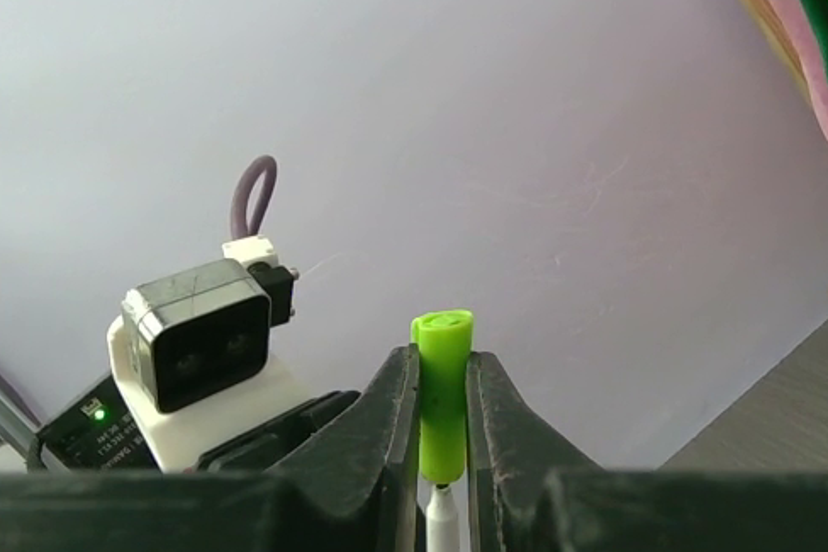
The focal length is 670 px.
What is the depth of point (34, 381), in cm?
74.9
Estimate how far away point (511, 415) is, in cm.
10.2
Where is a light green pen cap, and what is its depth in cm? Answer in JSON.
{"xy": [441, 335], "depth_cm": 13.7}
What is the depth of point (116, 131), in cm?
73.3
